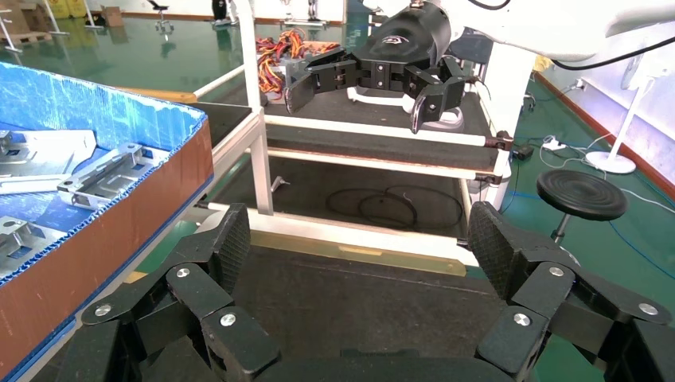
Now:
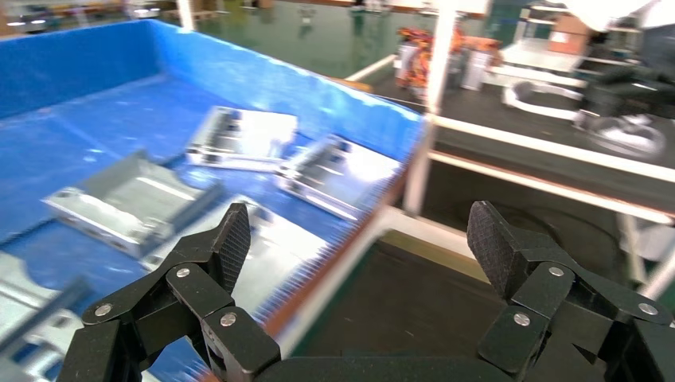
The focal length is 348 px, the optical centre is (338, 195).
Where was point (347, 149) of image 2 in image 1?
[149, 155]
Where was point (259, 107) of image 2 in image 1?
[50, 126]
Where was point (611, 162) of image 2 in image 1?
[431, 136]
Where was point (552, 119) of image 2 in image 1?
[389, 107]
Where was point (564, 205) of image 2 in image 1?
[421, 180]
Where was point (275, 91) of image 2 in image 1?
[65, 108]
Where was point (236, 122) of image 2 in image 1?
[21, 146]
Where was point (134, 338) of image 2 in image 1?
on the gripper
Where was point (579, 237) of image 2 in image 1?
[434, 205]
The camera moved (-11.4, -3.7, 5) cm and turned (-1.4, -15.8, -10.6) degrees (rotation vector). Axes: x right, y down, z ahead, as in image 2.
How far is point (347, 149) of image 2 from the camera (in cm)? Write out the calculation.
In image 1: (149, 155)
Lens distortion: small
Corrected for the turn = (149, 155) rotated by (1.4, 15.8, 10.6) degrees = (269, 128)
Shift in x = 269 - 347 = -78 px
Pixels from centre = 269 - 338 = -69 px
Depth = (focal length * move right - pixels from centre * move ahead) / shift = (348 * (-11.4) - (-69) * 5) / (-78) = (-3967.2 - (-345)) / (-78) = -3622.2 / (-78) = 46.4 cm
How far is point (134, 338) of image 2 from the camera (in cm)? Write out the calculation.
In image 1: it moves with the camera, so can't triangulate
Estimated depth: about 9.5 cm
